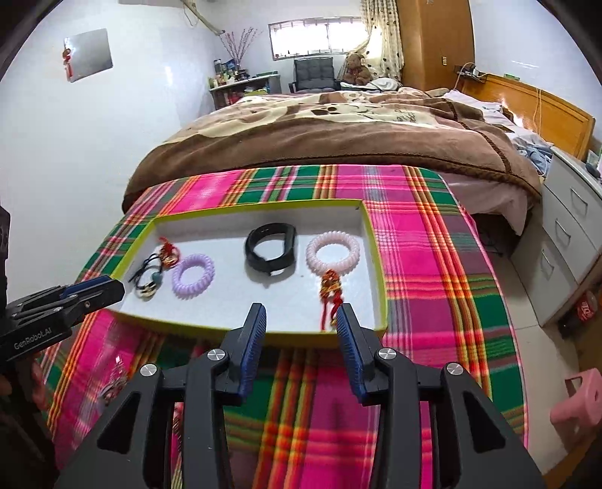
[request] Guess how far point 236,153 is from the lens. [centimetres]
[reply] 69.5 centimetres.
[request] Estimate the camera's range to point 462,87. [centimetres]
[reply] Its depth is about 125.5 centimetres.
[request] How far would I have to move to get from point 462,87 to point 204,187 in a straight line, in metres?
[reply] Around 2.268 metres.
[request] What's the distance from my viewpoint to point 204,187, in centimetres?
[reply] Around 39.0 centimetres.
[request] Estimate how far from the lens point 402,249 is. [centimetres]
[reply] The camera is 22.6 centimetres from point 402,249.
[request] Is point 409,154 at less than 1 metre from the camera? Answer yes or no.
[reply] yes
